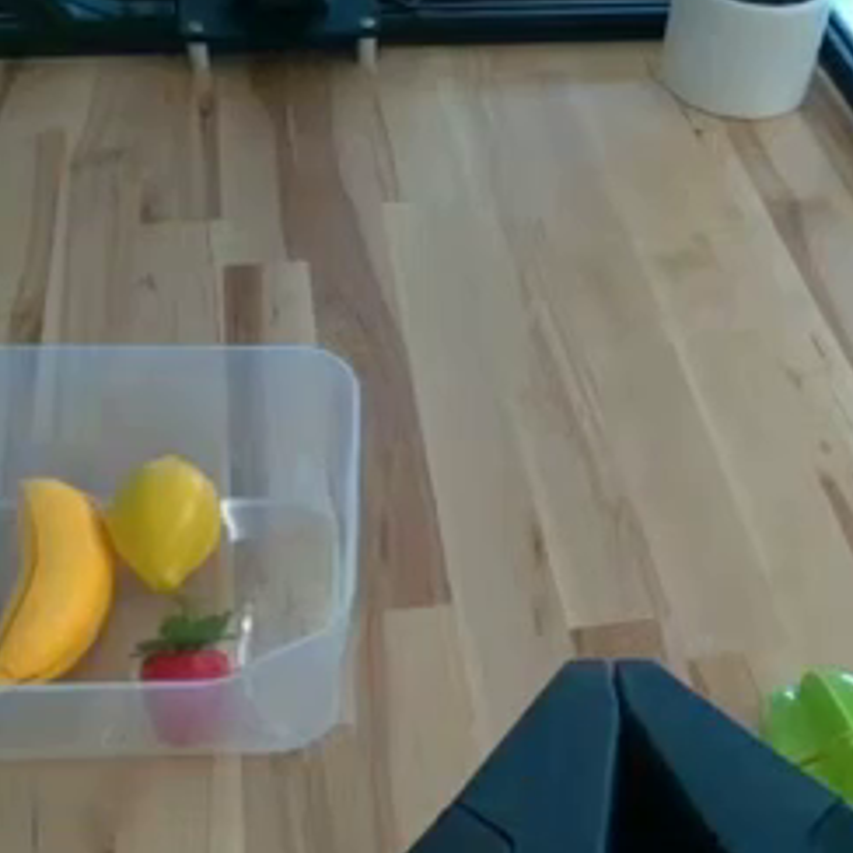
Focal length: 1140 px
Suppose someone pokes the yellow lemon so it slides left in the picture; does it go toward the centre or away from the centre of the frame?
away from the centre

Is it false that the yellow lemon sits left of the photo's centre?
no

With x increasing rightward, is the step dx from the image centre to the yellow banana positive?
no

